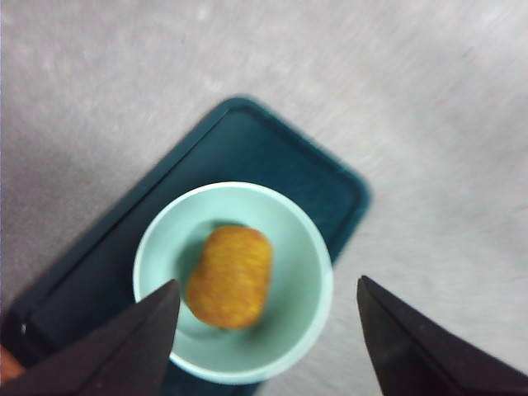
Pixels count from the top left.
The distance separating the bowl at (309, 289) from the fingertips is 139 mm.
